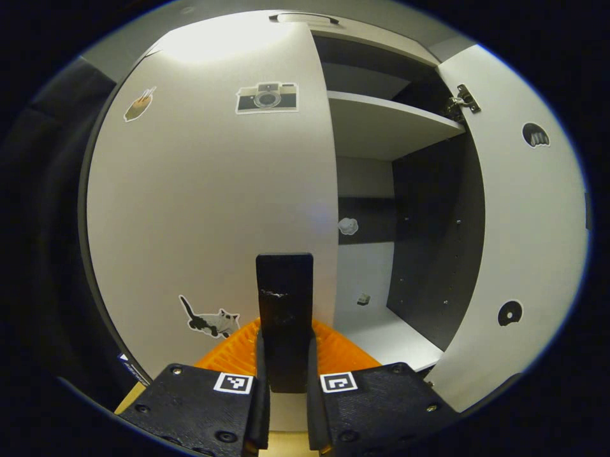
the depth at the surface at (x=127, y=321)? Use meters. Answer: 0.135 m.
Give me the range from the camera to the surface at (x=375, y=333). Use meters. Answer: 0.356 m.
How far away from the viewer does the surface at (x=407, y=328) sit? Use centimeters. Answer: 34.9 cm.
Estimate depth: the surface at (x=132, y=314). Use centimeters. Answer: 13.6 cm.
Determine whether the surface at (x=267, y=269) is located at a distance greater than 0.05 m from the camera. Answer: Yes.
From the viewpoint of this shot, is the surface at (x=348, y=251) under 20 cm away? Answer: No.
